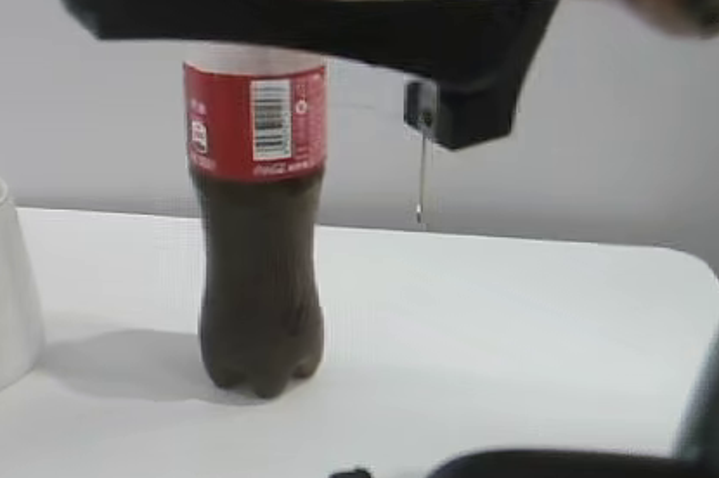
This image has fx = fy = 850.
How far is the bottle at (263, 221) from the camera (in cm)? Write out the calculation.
True size ≈ 4.9 cm
Opposite edges: (203, 221), (314, 221)
Size in pixels = 314 - 203 = 111 px
Depth = focal length × true size / size in pixels = 850 × 4.9 / 111 = 37.5 cm
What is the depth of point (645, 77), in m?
0.581
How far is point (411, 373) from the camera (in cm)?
43.8
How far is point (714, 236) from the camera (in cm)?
63.4
